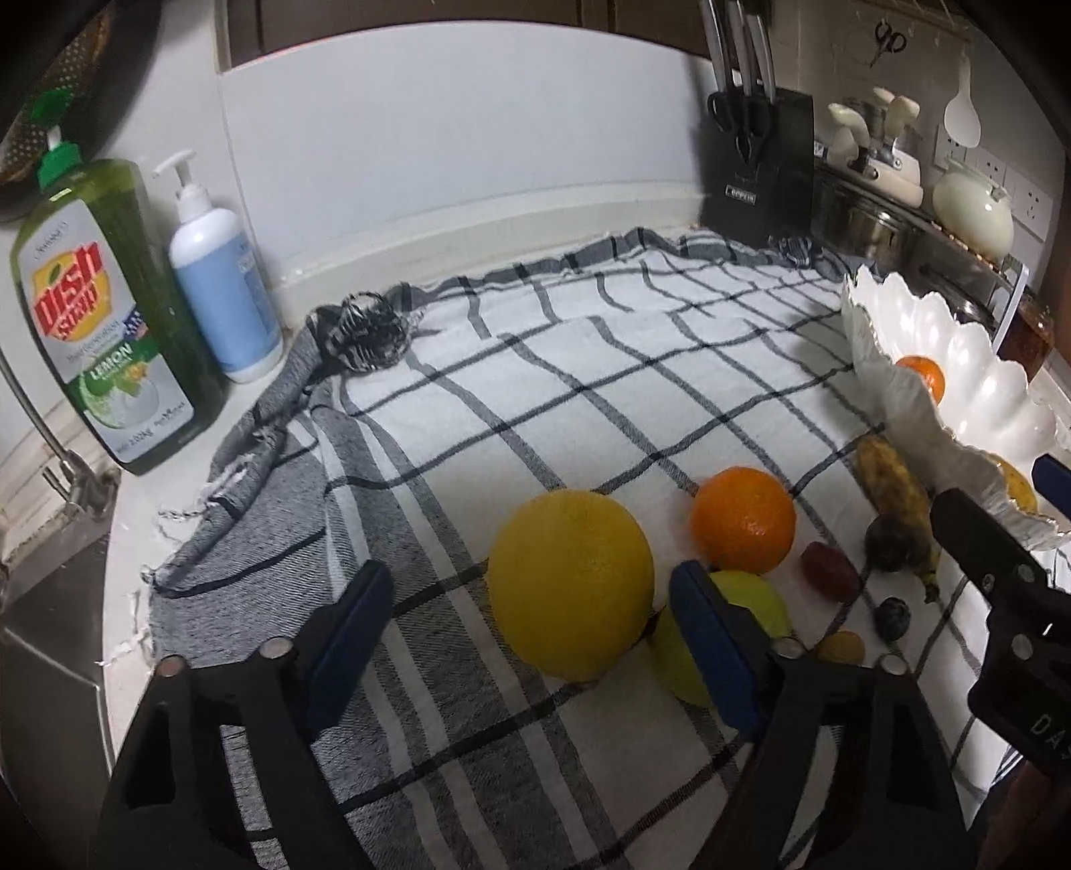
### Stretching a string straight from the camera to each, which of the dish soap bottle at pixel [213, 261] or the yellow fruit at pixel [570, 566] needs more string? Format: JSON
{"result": "the dish soap bottle"}

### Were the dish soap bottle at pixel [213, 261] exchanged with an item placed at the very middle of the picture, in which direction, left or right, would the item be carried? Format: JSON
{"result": "left"}

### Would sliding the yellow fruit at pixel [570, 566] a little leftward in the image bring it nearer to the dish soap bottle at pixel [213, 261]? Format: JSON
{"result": "yes"}

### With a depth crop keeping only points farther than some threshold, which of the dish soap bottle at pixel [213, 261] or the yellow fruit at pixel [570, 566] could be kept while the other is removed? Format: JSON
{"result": "the dish soap bottle"}

